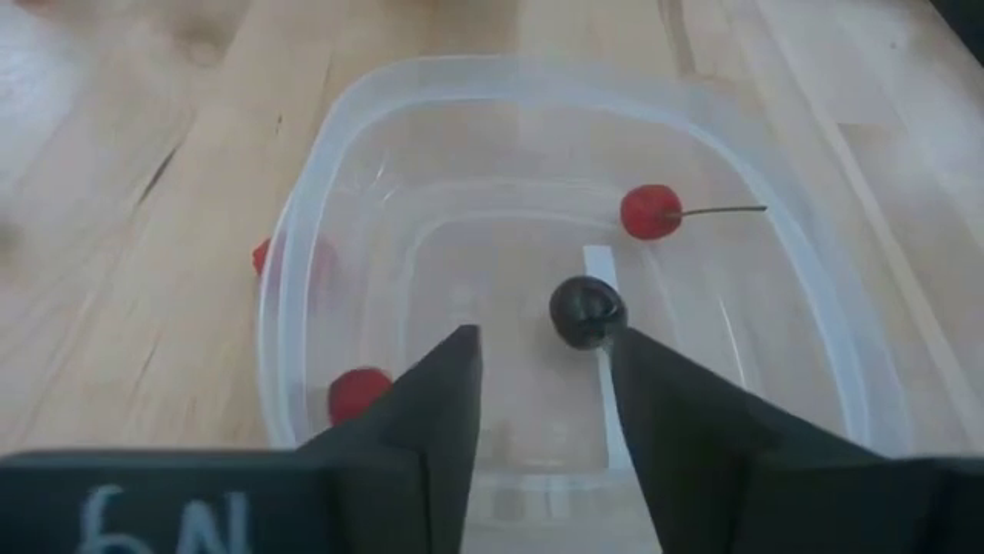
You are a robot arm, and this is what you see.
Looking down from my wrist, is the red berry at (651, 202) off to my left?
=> Nope.
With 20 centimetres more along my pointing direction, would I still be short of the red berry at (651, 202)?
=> Nope.
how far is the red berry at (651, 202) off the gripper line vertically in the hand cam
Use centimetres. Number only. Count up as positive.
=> +1.3
